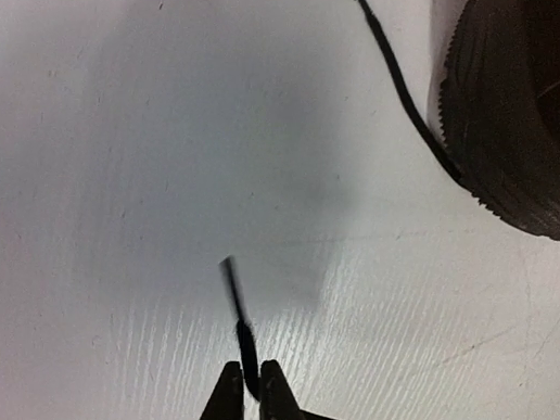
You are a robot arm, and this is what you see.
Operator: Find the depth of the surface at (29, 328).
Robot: 138 mm
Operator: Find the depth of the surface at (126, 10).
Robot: 127 mm
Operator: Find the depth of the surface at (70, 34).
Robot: 126 mm
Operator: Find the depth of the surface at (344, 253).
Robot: 146 mm
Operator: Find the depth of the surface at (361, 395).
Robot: 155 mm
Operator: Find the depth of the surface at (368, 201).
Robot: 145 mm
